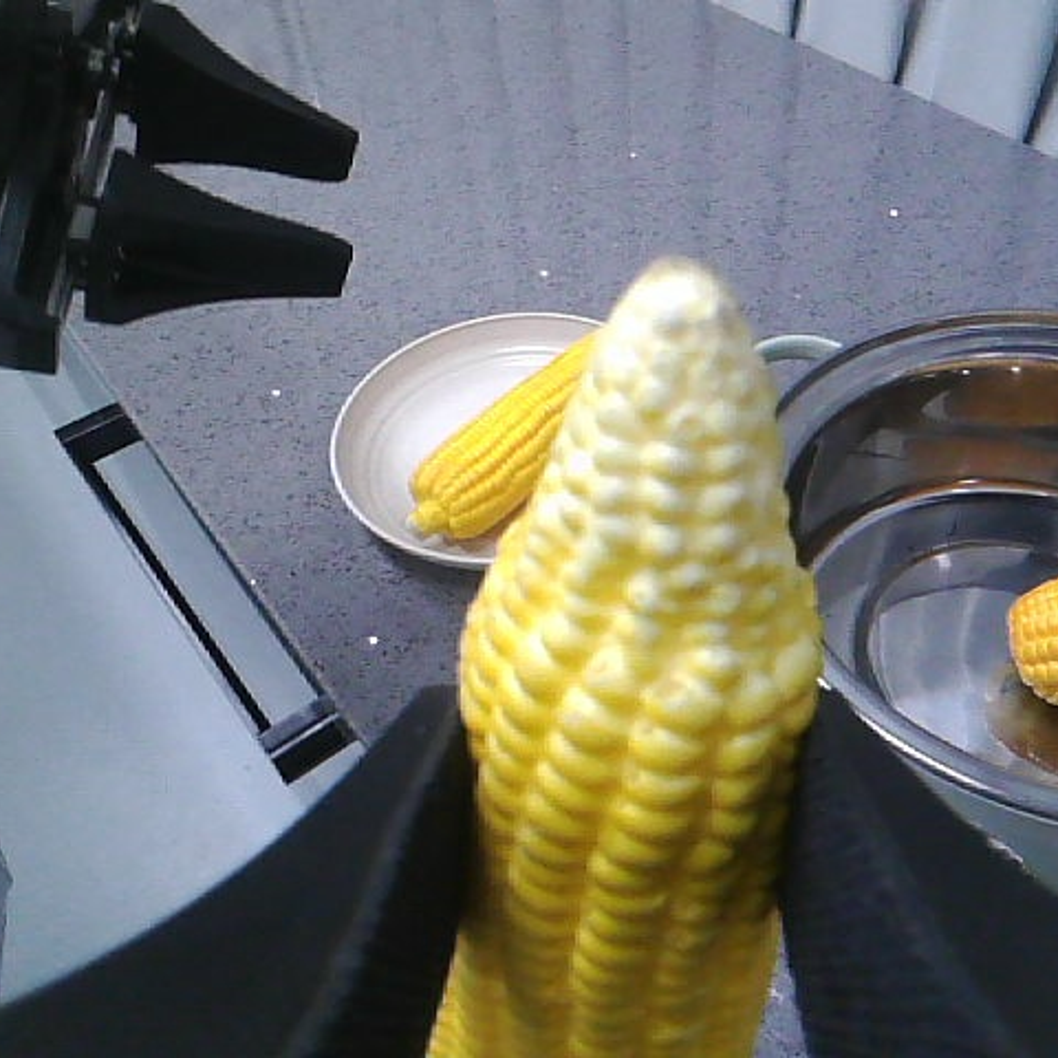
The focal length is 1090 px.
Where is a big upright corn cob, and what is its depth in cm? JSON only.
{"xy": [638, 662], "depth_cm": 9.7}
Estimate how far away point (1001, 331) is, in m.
0.469
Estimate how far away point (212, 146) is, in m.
0.366
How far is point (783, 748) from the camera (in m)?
0.102
